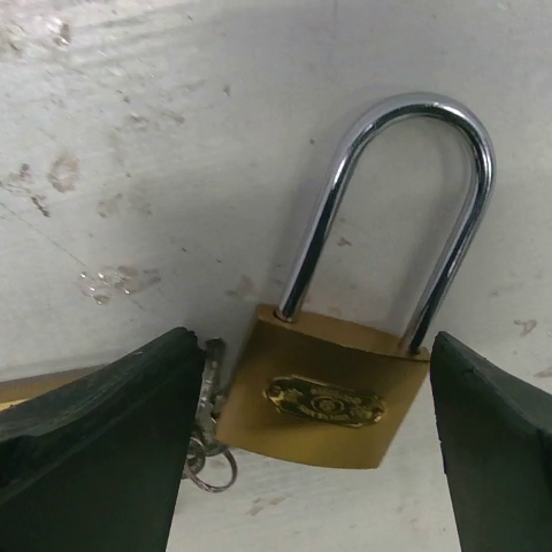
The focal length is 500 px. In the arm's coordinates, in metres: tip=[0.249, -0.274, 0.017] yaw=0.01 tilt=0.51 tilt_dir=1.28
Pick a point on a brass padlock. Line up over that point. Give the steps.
Brass padlock: at (329, 374)
Spot straight below the gripper: (311, 338)
Gap right in the image ~ 0.005 m
Gap up in the image ~ -0.009 m
Image right, in the arm's axes = (cos(yaw), sin(yaw)) = (cos(0.01), sin(0.01)) = (1.000, 0.010)
Image up, in the arm's axes = (-sin(yaw), cos(yaw)) = (-0.010, 1.000)
Move = gap right * image right + gap up * image up = 0.005 * (1.000, 0.010) + (-0.009) * (-0.010, 1.000) = (0.005, -0.009) m
Goal = tip + move = (0.249, -0.274) + (0.005, -0.009) = (0.254, -0.283) m
Length of the move = sqrt(0.005**2 + (-0.009)**2) = 0.010 m
Already lined up (within 0.02 m)? 0.010 < 0.02, so yes
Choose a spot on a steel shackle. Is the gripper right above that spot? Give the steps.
Steel shackle: at (407, 106)
Spot straight below the gripper: (311, 338)
Gap right in the image ~ 0.027 m
Gap up in the image ~ 0.065 m
Image right, in the arm's axes = (cos(yaw), sin(yaw)) = (cos(0.01), sin(0.01)) = (1.000, 0.010)
Image up, in the arm's axes = (-sin(yaw), cos(yaw)) = (-0.010, 1.000)
Move = gap right * image right + gap up * image up = 0.027 * (1.000, 0.010) + 0.065 * (-0.010, 1.000) = (0.026, 0.065) m
Goal = tip + move = (0.249, -0.274) + (0.026, 0.065) = (0.275, -0.209) m
Length of the move = sqrt(0.026**2 + 0.065**2) = 0.070 m
Lined up (within 0.02 m)? 0.070 >= 0.02, so no
